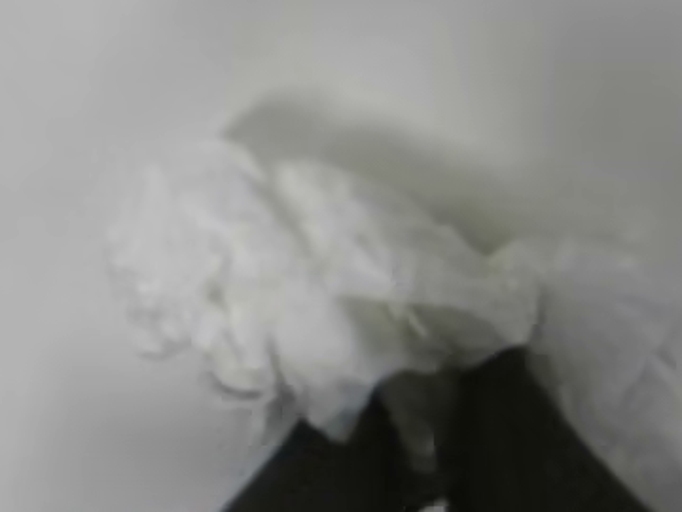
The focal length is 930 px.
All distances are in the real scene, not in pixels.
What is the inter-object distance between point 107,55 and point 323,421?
0.049m

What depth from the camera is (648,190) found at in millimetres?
103

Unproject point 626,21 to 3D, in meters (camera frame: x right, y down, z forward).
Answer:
(0.030, -0.025, 0.095)

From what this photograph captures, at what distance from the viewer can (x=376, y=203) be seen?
109 mm

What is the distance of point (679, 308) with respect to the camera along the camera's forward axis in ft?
0.358

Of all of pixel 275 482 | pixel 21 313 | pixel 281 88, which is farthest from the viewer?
pixel 21 313

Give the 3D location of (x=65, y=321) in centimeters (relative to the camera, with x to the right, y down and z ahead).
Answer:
(-3.6, 0.8, 12.7)

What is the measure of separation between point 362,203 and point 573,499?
0.044m

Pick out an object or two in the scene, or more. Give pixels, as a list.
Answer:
- crumpled white waste paper wad [340, 291]

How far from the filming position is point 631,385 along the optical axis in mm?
115

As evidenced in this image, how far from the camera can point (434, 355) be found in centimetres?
10.7

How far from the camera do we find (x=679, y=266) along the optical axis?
0.351 feet

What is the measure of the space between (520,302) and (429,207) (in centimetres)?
1.6

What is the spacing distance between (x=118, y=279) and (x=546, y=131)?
5.7cm

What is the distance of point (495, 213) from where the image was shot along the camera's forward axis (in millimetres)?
108

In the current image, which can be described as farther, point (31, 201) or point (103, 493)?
point (103, 493)

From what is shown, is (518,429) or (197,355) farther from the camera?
(197,355)

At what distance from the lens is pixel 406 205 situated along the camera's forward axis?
11.0 cm
